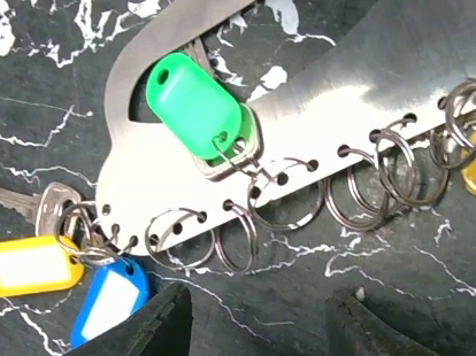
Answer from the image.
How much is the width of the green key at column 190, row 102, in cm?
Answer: about 2.1 centimetres
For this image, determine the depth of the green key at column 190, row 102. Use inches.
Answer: about 6.2 inches
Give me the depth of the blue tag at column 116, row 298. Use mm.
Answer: about 179 millimetres
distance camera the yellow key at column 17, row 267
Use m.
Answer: about 0.195 metres
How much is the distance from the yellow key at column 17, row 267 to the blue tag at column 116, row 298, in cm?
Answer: about 4.8 centimetres
